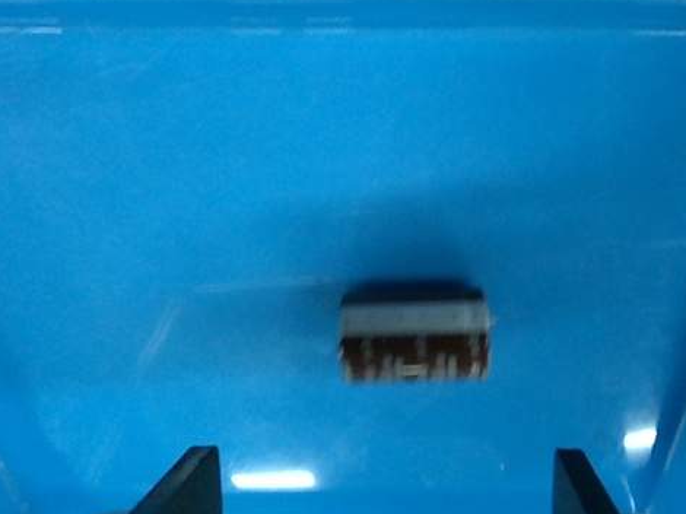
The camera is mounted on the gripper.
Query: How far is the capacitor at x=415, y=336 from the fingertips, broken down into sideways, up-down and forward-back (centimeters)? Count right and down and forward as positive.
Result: (+0.8, -3.9, +1.5)
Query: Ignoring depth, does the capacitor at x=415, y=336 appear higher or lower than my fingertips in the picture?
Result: higher
